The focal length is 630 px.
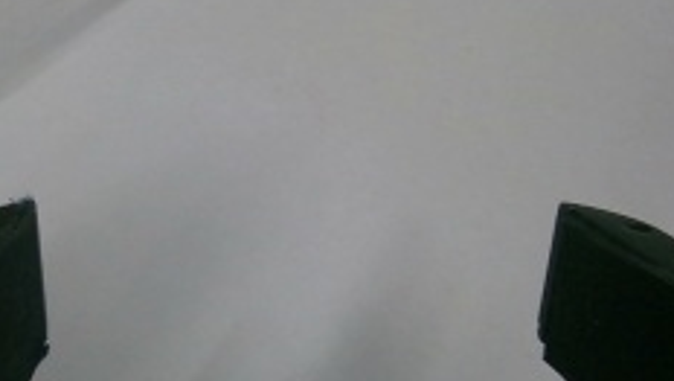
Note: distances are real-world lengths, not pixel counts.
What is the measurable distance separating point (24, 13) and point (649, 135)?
0.208m

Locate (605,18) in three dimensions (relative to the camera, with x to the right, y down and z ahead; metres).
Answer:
(0.100, -0.065, 0.256)

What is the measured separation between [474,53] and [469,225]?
7.4cm

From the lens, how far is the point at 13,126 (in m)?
0.168

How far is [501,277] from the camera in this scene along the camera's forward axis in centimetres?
17.5

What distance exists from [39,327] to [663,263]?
0.086 meters

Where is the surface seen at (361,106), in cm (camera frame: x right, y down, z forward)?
(0.7, -2.6, 20.2)

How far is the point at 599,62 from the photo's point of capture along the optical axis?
0.239 m

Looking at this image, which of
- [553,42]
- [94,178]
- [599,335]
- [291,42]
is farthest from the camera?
[553,42]

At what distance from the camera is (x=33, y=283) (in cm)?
8.9

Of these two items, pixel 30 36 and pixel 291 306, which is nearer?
pixel 291 306

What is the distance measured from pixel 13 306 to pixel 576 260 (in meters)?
0.078

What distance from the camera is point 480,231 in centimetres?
18.2

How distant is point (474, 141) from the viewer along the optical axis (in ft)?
0.666

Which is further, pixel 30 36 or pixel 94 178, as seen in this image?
pixel 30 36

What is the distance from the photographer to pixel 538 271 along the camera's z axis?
179mm

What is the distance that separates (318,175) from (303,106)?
2.7 centimetres

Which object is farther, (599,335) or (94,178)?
(94,178)

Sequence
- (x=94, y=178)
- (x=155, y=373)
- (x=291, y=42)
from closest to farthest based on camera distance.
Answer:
1. (x=155, y=373)
2. (x=94, y=178)
3. (x=291, y=42)

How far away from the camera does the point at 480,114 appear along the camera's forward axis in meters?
0.211

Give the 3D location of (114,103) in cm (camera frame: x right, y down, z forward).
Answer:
(-6.6, -2.6, 18.1)

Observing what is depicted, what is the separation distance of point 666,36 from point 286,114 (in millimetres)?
155

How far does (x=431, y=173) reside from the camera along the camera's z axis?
0.192 metres
